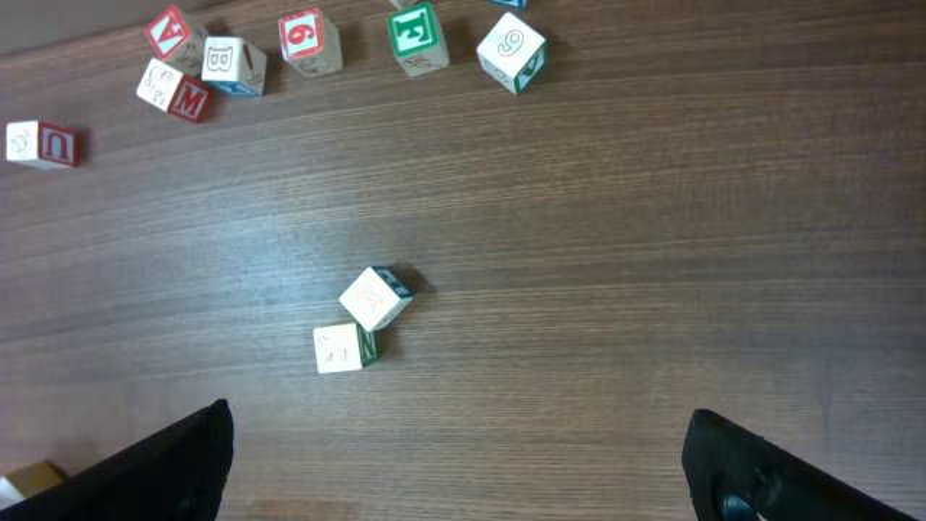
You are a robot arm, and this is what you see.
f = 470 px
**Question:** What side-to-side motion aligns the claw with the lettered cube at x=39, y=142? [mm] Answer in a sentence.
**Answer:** Compared with the fingertips, the lettered cube at x=39, y=142 sits off to the side by 320 mm left.

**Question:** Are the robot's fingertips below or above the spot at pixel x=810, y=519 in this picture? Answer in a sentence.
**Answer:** In the picture, the robot's fingertips are above the spot at pixel x=810, y=519.

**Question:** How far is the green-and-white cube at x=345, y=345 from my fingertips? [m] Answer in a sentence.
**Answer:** The gap between the jaw tips and the green-and-white cube at x=345, y=345 is about 0.215 m.

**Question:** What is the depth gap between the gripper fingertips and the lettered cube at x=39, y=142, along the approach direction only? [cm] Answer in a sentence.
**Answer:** To be level with the lettered cube at x=39, y=142, the gripper must still advance 28.4 cm.

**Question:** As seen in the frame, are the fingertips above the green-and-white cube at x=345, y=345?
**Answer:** No.

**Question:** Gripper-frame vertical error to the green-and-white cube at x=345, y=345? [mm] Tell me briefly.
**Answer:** Shift 101 mm down.

